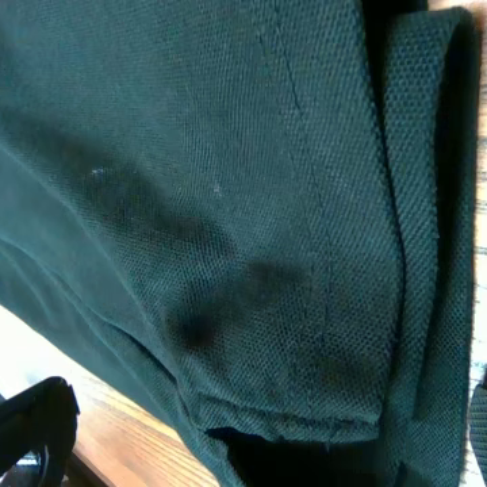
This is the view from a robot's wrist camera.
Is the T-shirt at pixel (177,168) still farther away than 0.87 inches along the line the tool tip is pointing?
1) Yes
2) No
1
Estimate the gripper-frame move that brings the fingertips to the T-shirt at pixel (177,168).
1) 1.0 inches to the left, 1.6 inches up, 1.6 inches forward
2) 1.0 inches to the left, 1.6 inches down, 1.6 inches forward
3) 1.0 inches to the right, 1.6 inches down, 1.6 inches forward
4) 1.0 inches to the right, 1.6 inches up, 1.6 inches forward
1
